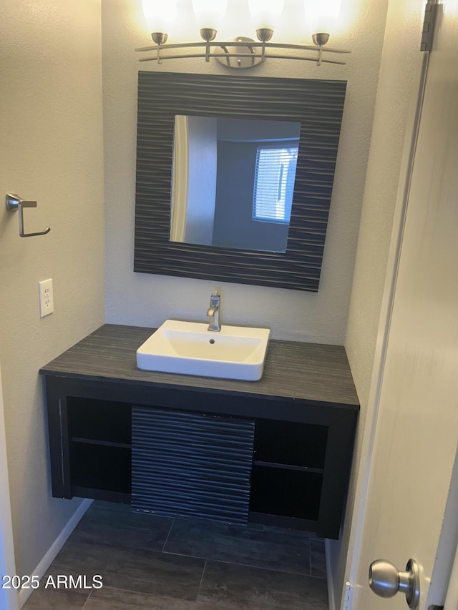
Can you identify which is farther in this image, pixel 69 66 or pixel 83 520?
pixel 83 520

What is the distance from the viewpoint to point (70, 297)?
176 centimetres

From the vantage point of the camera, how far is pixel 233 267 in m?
1.95

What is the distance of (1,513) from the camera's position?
1.35m

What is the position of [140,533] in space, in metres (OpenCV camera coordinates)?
(-0.39, 1.01, 1.96)

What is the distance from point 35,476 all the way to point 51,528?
1.04 ft

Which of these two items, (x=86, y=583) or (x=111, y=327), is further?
(x=111, y=327)

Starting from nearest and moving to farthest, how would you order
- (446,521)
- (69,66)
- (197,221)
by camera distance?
(446,521)
(69,66)
(197,221)

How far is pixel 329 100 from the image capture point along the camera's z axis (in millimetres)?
1747

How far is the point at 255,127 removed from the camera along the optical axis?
5.93ft

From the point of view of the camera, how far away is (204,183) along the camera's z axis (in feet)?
6.17

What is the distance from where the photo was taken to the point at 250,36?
1.71 m

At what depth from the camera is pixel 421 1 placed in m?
1.00

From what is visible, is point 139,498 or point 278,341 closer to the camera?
point 139,498

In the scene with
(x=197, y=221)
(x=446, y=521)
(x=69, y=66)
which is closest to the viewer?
(x=446, y=521)

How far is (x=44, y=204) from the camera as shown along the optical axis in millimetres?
1510

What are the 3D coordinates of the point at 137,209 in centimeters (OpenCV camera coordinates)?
(-40, -42, 196)

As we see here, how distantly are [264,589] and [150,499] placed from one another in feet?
1.88

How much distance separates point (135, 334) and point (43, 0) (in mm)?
1253

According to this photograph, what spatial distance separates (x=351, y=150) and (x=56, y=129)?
1.12m

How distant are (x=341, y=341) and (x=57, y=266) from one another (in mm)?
1225

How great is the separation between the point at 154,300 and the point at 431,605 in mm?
1663

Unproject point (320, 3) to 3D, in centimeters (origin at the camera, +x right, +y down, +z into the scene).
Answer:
(33, -109, 160)
